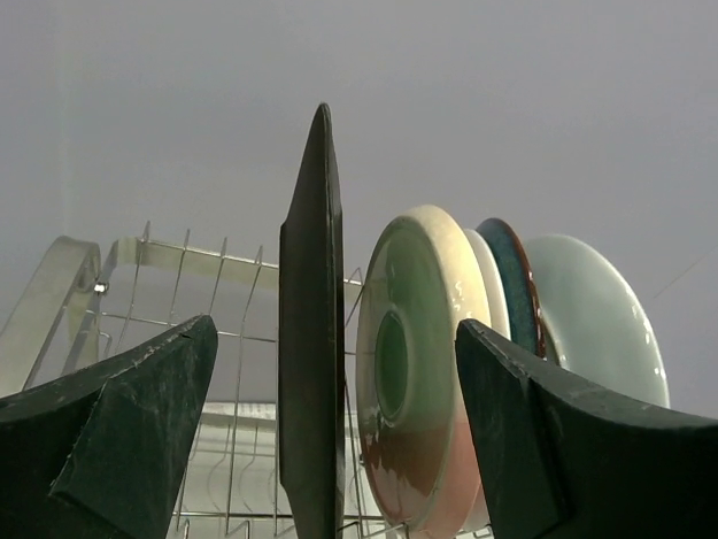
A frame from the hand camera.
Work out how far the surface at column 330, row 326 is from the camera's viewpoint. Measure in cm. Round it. That's 16cm.
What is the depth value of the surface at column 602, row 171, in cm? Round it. Looks like 52cm.
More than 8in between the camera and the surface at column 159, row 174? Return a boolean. True
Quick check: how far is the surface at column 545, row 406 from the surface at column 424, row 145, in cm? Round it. About 39cm, straight-line.
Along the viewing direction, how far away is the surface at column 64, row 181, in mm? The depth is 384mm.
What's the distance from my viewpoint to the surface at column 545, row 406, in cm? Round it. It's roughly 8cm from the lens.
